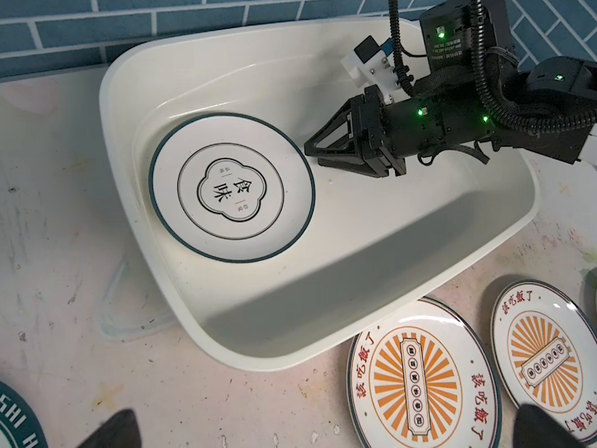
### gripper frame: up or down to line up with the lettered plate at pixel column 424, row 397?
Down.

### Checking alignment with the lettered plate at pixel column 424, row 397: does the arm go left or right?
Right.

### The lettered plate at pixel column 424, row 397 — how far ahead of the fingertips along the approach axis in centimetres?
~21.5 centimeters.

